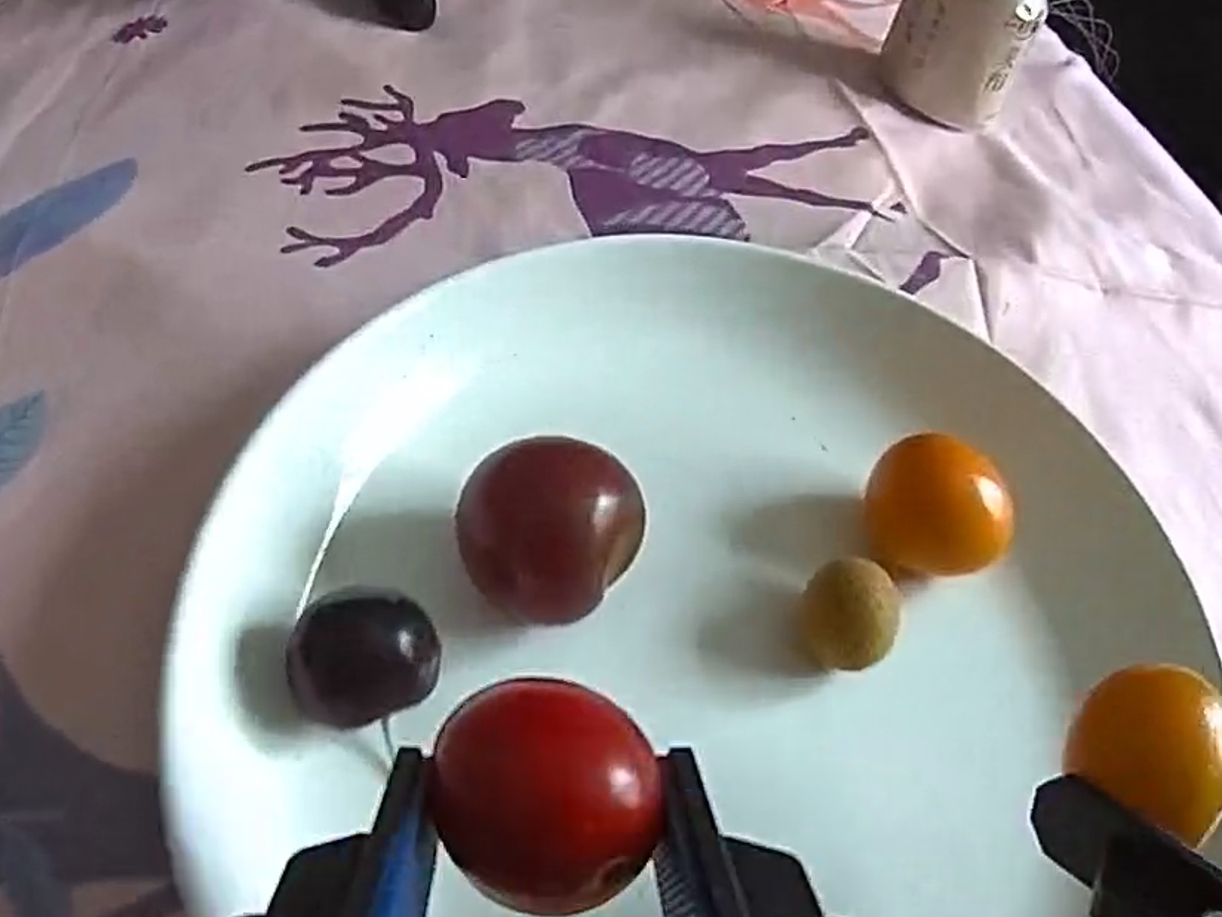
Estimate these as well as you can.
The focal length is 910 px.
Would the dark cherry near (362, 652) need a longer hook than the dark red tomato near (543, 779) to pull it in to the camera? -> Yes
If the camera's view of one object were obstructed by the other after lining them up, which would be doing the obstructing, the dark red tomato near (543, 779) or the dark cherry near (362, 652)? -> The dark red tomato
